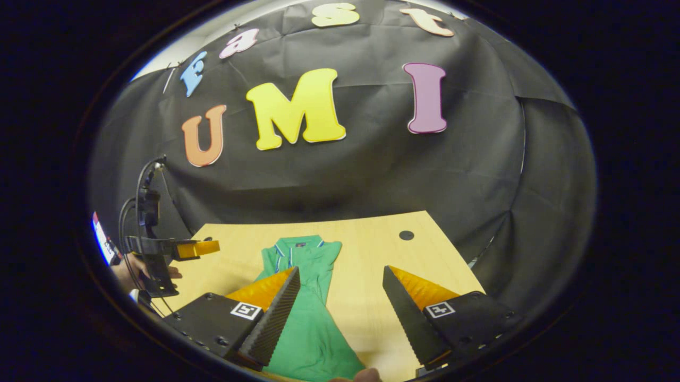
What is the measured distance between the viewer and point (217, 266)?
43.6cm

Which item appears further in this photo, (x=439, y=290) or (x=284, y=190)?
(x=284, y=190)

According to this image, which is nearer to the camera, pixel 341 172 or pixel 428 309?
pixel 428 309

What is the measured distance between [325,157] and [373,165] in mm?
178

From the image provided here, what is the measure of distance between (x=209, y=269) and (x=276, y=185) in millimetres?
472

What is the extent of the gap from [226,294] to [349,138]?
2.302 ft

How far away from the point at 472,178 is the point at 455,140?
0.195 meters

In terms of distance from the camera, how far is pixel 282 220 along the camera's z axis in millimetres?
742

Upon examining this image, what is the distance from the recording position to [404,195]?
0.660m

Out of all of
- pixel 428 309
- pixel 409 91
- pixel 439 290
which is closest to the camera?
pixel 428 309

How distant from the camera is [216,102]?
47.1cm

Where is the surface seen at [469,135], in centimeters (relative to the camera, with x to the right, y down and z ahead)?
(49.4, -26.5, 47.8)

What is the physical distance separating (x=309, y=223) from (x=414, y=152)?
1.697 ft

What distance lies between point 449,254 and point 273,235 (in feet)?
2.094

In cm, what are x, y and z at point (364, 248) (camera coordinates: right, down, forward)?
(7.5, 19.4, 52.7)

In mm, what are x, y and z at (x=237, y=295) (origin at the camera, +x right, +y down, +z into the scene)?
(-70, 77, 80)

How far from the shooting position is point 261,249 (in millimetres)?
539

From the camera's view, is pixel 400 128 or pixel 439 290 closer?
pixel 439 290

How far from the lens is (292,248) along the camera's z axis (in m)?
0.534

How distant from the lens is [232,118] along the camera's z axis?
1.686 ft

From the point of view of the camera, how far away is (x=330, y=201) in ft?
2.261

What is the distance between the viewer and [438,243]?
48.6cm

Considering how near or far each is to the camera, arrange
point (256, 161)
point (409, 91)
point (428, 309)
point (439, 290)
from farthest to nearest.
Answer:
point (256, 161)
point (409, 91)
point (439, 290)
point (428, 309)
